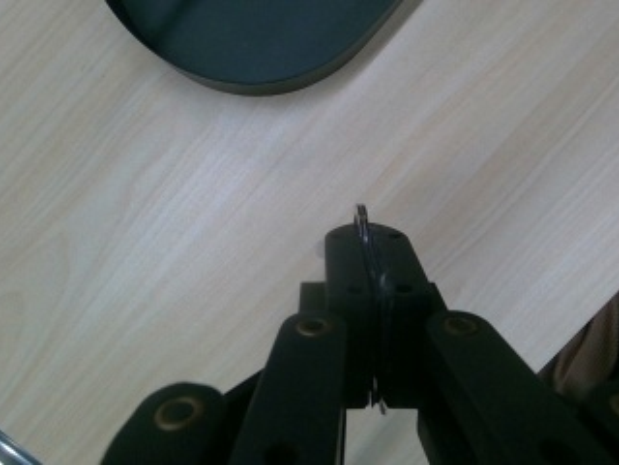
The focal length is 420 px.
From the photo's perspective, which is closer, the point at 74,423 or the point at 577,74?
the point at 577,74

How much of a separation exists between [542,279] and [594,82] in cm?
11.1

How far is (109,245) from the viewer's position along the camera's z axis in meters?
0.236

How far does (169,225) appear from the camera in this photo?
0.234m

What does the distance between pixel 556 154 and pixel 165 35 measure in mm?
219

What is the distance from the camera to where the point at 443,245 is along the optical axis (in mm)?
231

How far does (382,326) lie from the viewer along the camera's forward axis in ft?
0.267

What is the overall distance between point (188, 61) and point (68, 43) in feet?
0.211

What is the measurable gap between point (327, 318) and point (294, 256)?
0.160 metres

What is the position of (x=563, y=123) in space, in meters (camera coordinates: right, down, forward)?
(0.139, -0.060, 0.223)

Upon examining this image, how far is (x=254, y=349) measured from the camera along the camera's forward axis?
0.240 meters

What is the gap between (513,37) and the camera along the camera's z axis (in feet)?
0.718

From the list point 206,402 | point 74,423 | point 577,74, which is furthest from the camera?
point 74,423

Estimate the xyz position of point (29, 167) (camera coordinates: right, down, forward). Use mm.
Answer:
(-152, -35, 232)

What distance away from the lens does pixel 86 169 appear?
9.11 inches

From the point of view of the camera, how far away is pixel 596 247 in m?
0.229

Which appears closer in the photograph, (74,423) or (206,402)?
(206,402)

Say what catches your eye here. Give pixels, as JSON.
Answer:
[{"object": "small metal key ring", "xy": [362, 221]}]
